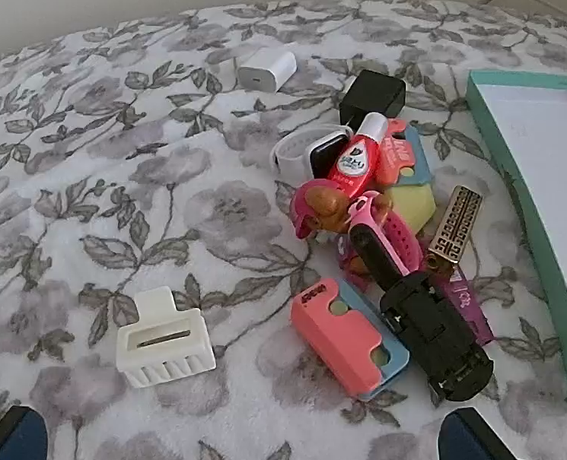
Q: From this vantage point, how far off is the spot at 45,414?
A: 9.6in
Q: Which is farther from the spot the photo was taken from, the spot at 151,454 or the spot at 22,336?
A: the spot at 22,336
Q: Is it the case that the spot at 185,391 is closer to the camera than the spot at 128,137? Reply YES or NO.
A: YES
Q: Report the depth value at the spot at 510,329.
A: 10.0in
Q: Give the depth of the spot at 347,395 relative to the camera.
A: 9.4in
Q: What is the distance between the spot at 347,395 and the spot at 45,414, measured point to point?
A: 7.2in
